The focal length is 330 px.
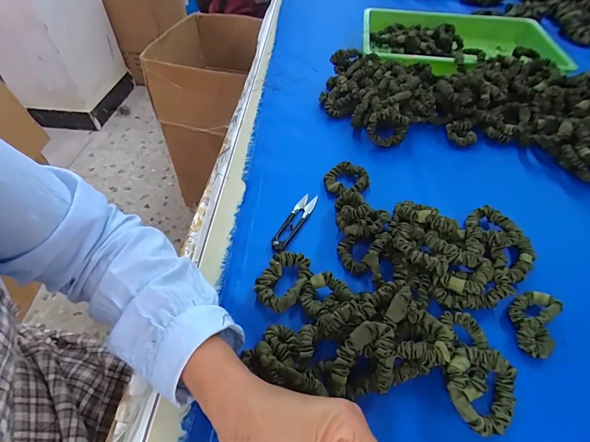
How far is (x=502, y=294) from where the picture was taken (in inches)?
12.69

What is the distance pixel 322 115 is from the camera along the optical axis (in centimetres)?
57.7

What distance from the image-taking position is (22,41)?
1.35m

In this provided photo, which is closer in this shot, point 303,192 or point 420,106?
point 303,192

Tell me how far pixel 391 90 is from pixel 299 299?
37.7cm

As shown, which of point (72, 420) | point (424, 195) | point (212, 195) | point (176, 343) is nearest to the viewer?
point (176, 343)

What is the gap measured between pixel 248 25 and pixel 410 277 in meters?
1.08

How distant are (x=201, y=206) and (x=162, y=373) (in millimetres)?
227

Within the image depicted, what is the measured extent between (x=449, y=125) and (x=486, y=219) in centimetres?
19.2

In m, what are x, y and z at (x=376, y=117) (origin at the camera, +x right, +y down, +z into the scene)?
(0.123, -0.156, 0.496)

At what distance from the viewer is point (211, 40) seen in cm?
122.0

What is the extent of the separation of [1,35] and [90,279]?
5.458 feet

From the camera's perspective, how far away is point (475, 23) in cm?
77.2

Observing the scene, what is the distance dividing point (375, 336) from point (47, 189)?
0.970 feet

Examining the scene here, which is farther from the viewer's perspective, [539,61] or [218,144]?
[218,144]

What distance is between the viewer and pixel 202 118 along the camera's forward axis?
98.4 cm

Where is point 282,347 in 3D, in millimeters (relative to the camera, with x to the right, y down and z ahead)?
(-11, 111, 289)

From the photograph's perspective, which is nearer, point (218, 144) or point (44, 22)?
point (218, 144)

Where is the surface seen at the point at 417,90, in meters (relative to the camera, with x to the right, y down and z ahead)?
(0.212, -0.225, 0.570)

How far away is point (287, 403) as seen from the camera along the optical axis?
0.21 m

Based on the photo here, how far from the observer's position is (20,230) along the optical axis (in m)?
0.24

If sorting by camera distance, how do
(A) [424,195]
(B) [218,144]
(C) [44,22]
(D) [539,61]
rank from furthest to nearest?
(C) [44,22] → (B) [218,144] → (D) [539,61] → (A) [424,195]

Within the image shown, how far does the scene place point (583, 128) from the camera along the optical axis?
1.486ft
